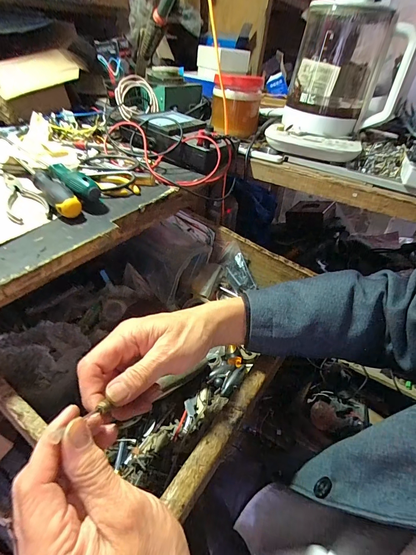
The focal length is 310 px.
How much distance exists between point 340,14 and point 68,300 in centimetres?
63.1

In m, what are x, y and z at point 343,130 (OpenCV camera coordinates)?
(0.252, -0.272, 0.577)

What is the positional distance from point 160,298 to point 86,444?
0.324 meters

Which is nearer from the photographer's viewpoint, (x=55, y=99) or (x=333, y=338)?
(x=333, y=338)

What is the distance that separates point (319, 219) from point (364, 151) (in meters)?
0.414

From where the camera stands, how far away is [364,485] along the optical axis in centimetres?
27.1

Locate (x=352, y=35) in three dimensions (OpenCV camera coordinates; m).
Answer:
(0.254, -0.426, 0.547)

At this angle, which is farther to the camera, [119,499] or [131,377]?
[131,377]

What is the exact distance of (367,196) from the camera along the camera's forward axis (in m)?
0.492

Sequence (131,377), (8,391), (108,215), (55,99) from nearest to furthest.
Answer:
(131,377), (8,391), (108,215), (55,99)

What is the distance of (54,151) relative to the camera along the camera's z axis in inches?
18.26

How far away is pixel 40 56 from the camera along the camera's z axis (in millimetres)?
548

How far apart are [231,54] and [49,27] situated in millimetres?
388

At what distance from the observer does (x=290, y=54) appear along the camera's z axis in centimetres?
146.2

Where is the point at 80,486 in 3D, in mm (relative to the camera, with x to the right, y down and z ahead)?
(-74, 122, 182)

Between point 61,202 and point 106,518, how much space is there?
30.3 cm

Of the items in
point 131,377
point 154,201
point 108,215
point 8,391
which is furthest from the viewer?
point 154,201

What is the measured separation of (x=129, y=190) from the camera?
0.426m

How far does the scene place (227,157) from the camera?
52.9 centimetres

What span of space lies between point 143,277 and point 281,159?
31.8 cm

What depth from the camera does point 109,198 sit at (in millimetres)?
417

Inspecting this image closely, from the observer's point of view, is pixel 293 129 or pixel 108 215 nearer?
pixel 108 215

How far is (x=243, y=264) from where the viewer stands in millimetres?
514
